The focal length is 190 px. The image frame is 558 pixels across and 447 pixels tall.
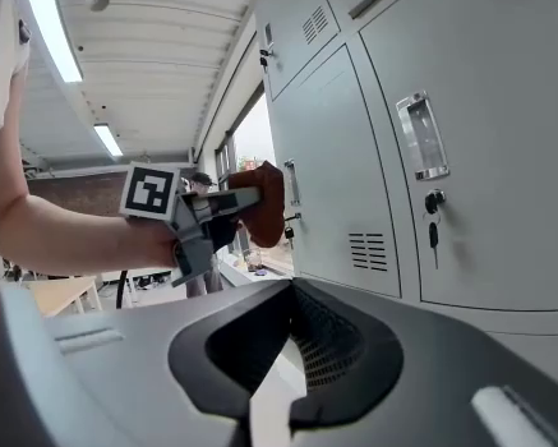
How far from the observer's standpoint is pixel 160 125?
2.74m

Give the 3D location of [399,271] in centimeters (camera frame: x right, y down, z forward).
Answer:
(17.2, 7.6, 25.5)

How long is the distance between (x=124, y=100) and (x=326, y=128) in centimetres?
304.6

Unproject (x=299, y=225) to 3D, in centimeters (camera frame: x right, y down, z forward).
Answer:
(4.7, 0.5, 45.2)

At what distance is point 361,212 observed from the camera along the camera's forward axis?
291mm

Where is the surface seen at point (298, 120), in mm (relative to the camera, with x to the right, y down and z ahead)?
(40, -221, 376)

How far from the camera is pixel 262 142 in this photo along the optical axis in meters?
2.22

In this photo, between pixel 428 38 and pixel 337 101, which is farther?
pixel 337 101

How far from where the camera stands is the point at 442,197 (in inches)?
7.08

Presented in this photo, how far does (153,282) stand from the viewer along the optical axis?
3845mm

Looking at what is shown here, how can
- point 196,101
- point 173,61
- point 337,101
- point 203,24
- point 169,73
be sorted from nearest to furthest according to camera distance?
point 337,101
point 203,24
point 173,61
point 169,73
point 196,101

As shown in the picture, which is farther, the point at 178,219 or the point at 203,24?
the point at 203,24

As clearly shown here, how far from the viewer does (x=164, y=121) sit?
2665mm

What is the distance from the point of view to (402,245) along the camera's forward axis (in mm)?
242

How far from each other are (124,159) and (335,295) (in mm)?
4621

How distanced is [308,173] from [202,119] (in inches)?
127.86

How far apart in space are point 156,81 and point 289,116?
8.182 ft

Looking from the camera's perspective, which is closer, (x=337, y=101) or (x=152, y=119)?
(x=337, y=101)

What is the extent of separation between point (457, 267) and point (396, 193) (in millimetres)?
123

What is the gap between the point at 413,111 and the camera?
180mm

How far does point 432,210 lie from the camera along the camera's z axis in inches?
6.84

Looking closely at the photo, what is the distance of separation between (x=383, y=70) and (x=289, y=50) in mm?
282

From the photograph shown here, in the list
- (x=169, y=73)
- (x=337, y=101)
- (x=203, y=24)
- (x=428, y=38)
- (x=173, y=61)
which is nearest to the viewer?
(x=428, y=38)
